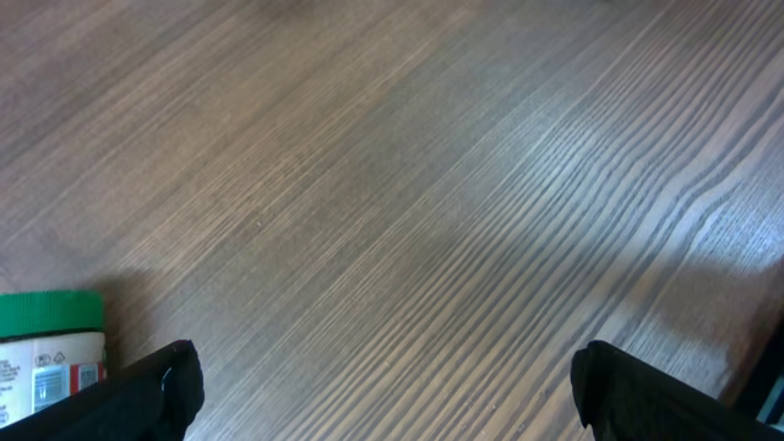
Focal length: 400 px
**Question:** In the approach direction, what's the distance between the fingertips and the label at (x=53, y=365)?
A. 0.080 m
B. 0.116 m
**Answer:** A

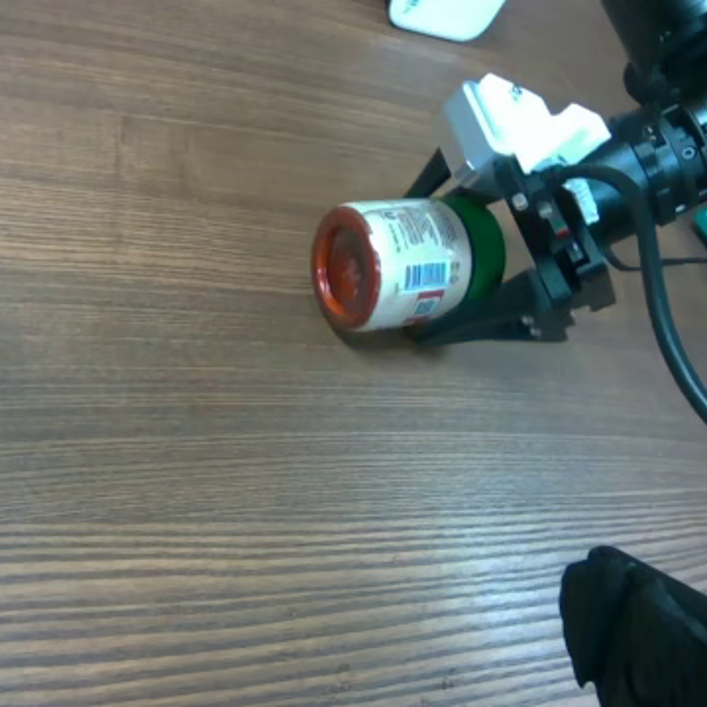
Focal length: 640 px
**Question:** In the approach direction, what's the distance between the fingertips and the label at (x=421, y=244)?
A. 0.228 m
B. 0.618 m
C. 0.375 m
**Answer:** A

